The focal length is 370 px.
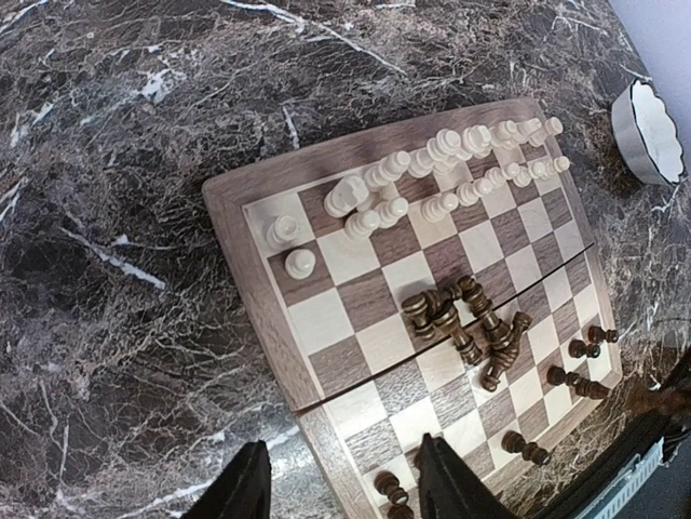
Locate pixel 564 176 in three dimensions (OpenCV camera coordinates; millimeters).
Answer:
(198, -73, 276)

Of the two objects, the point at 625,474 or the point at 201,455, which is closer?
the point at 201,455

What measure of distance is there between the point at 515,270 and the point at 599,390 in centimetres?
12.8

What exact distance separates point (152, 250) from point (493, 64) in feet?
1.099

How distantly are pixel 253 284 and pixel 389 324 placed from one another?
0.276 feet

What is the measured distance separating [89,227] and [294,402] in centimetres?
17.1

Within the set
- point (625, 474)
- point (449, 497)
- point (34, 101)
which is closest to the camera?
point (449, 497)

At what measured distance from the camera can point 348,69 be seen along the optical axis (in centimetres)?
26.0

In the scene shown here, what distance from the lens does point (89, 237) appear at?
8.00 inches

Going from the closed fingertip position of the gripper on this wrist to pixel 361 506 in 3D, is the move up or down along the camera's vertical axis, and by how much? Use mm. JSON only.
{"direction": "down", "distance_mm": 105}

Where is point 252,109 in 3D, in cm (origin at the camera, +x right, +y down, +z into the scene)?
(-5.8, -10.4, 23.8)

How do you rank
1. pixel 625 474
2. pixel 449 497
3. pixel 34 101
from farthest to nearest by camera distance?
pixel 625 474 → pixel 34 101 → pixel 449 497

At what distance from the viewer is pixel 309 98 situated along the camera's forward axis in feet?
0.818

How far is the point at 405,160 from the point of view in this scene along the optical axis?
0.619ft

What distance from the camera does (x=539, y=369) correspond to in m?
0.250

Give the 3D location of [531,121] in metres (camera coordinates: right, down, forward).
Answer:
(0.138, -0.098, 0.225)

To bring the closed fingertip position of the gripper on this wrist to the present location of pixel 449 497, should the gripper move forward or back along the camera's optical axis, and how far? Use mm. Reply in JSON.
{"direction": "back", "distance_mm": 29}

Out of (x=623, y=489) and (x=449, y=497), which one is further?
(x=623, y=489)

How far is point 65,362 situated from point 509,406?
311mm

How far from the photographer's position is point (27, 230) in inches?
7.51

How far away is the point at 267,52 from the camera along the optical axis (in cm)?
24.5

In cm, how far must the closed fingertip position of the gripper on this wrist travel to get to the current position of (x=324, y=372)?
11.6

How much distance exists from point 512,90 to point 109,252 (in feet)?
1.195

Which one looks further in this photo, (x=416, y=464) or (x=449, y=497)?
(x=416, y=464)

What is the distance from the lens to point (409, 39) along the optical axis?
0.278m

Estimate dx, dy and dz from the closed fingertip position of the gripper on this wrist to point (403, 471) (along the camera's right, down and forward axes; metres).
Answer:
(0.042, 0.084, 0.122)

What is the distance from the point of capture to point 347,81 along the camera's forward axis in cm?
25.8
